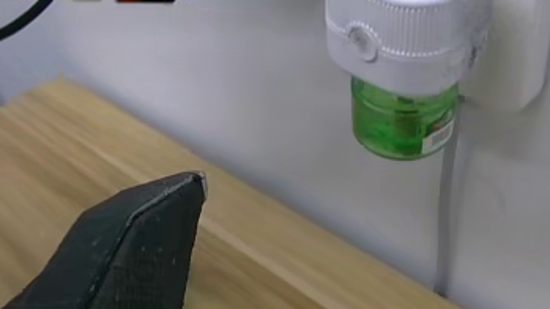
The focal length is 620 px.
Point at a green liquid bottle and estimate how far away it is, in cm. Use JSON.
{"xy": [402, 128], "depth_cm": 23.6}
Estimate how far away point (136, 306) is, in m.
0.074
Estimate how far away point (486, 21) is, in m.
0.230
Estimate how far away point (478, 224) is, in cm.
37.4
